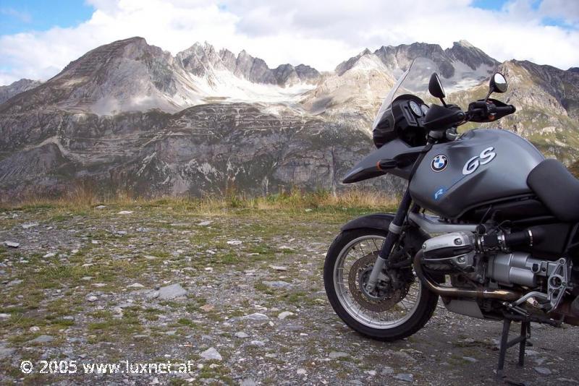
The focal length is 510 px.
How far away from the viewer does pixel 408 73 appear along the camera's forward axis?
4.62 m

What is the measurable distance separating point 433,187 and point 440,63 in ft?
5.18

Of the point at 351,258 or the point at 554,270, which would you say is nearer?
the point at 554,270

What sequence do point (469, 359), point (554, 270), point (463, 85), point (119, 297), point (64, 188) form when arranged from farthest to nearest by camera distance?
point (64, 188) → point (463, 85) → point (119, 297) → point (469, 359) → point (554, 270)

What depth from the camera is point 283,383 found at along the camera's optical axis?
3422 millimetres

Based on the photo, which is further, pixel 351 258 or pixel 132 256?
pixel 132 256

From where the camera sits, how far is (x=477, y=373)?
3.74 meters

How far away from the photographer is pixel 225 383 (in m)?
3.36

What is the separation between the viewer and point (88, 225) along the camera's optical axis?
9359 mm

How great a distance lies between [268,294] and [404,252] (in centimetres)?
183

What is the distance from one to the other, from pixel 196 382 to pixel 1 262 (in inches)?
173

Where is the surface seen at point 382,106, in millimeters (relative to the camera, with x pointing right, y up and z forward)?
(842, 783, 4582)

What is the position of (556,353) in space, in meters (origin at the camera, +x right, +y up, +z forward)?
(2.22, -1.33, 4.21)

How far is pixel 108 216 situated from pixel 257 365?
7.81 meters

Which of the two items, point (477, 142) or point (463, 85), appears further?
point (463, 85)

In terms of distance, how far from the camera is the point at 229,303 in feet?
16.8

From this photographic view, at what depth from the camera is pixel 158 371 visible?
136 inches

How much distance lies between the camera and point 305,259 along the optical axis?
7.23m

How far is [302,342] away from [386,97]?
226 centimetres

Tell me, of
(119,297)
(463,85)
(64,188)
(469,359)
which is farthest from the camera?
(64,188)

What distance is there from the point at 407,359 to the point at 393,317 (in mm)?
845

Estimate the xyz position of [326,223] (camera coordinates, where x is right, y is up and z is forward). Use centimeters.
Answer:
(76, -63, 1035)

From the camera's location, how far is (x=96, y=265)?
20.9ft
